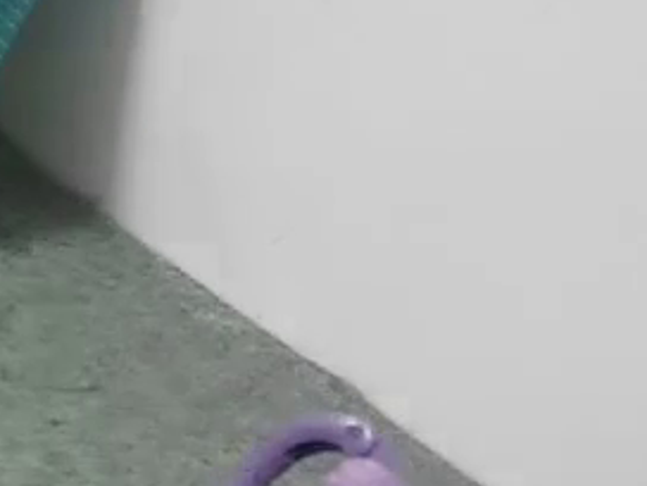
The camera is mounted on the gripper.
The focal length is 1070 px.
Operator: Of the spot at pixel (151, 277) and the spot at pixel (624, 232), is the latter farther from the camera? Return a boolean.
Robot: False
Operator: Camera-to-spot at pixel (534, 458) range?
Robot: 48.4 centimeters.
Operator: Taking the spot at pixel (612, 420) as the closer one, how much farther is the spot at pixel (222, 327)?
Robot: 10.7 centimeters.
Operator: Depth estimate for the spot at pixel (503, 391), please.
Robot: 48.6 centimeters.
